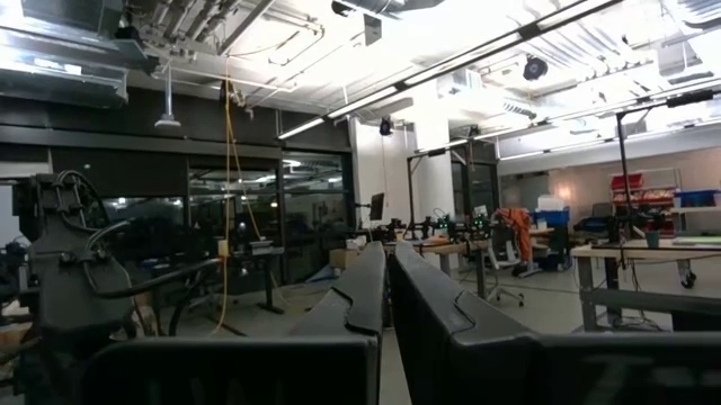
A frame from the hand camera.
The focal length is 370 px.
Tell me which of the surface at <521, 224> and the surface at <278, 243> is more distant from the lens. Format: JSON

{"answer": "surface at <278, 243>"}

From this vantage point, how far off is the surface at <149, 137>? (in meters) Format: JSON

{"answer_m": 4.64}

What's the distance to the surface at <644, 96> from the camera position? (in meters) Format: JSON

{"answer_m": 4.78}

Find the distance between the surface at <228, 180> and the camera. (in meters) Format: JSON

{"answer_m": 5.15}

